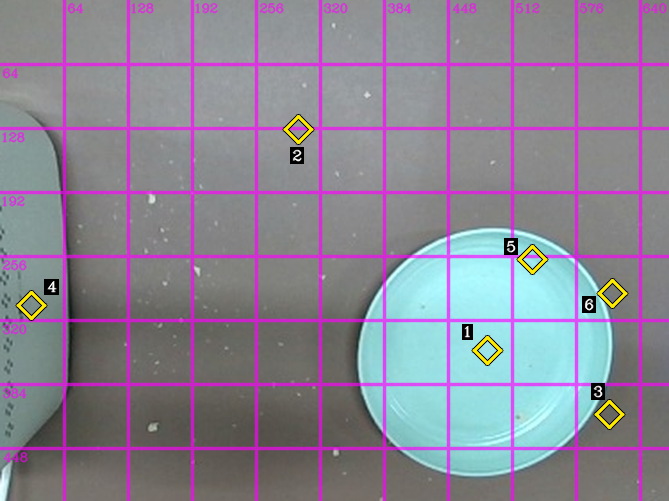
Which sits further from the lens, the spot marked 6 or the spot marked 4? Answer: The spot marked 6.
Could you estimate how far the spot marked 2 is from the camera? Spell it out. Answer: Five hundred thirty-two millimetres.
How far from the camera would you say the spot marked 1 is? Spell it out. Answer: Five hundred sixty millimetres.
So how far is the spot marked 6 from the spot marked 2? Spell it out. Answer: Two hundred eighty millimetres.
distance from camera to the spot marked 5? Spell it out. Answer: Five hundred fifty-two millimetres.
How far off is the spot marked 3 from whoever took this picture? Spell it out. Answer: Five hundred eighty-one millimetres.
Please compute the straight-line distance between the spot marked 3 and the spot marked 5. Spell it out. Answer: One hundred fifty millimetres.
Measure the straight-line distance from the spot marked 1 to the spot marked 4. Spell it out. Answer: Three hundred forty-six millimetres.
